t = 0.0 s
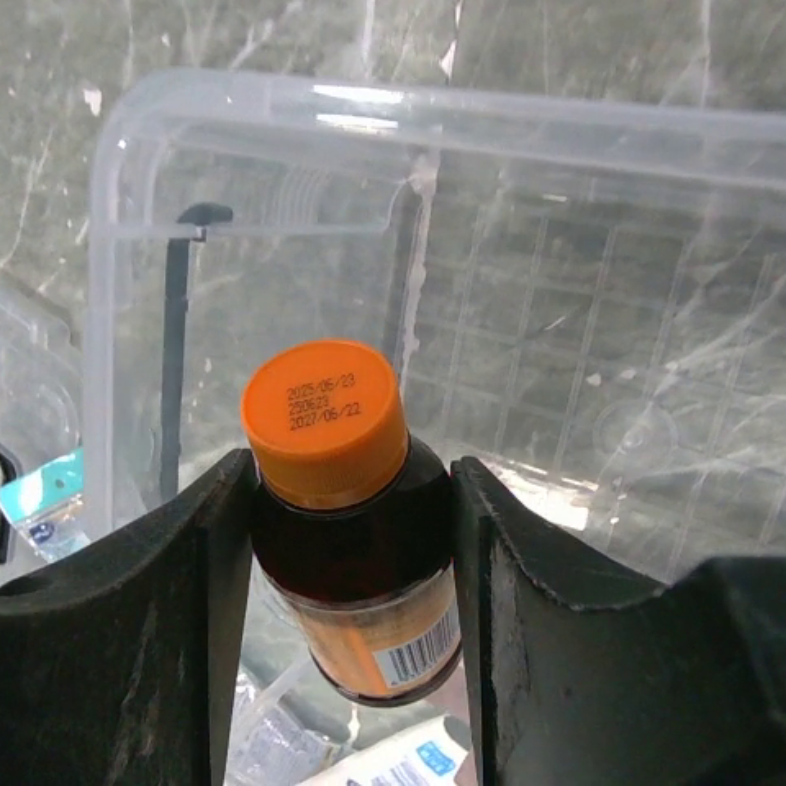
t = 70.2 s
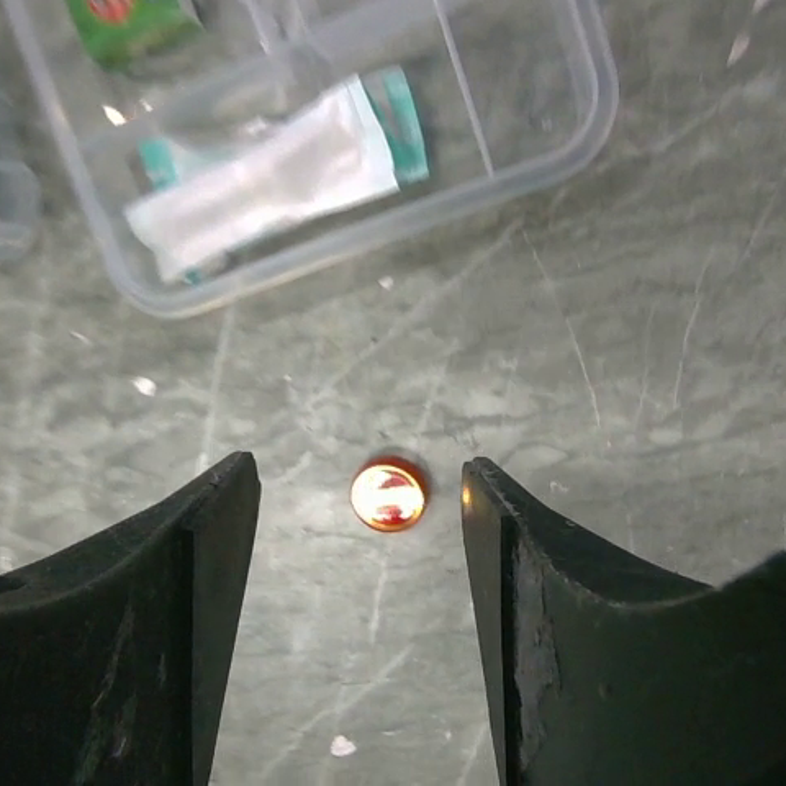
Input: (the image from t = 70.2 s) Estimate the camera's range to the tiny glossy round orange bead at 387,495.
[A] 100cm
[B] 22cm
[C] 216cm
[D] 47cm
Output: B
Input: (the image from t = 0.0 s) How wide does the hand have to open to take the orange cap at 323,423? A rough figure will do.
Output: 3cm
